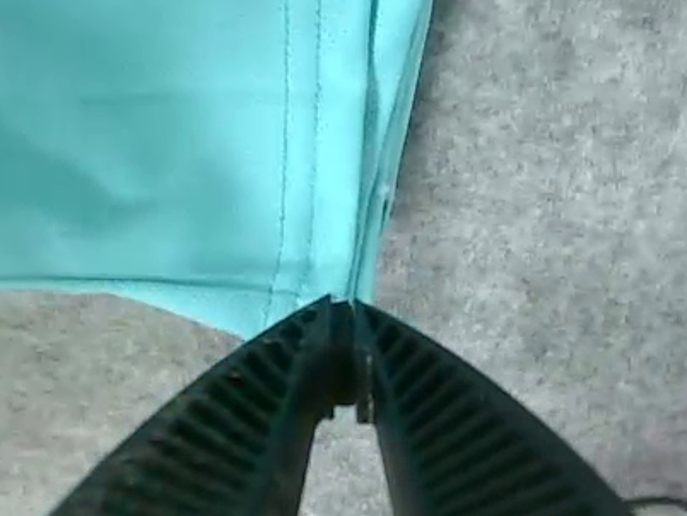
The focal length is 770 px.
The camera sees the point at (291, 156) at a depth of 18.9 cm.
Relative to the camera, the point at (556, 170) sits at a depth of 20.6 cm.
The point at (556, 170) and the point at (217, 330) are 10.6 cm apart.
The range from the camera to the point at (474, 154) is 20.6 cm.
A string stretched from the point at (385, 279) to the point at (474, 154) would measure 4.9 cm.
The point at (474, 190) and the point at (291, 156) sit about 5.5 cm from each other.
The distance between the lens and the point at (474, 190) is 21.2 cm.
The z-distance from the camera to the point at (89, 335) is 23.5 cm.
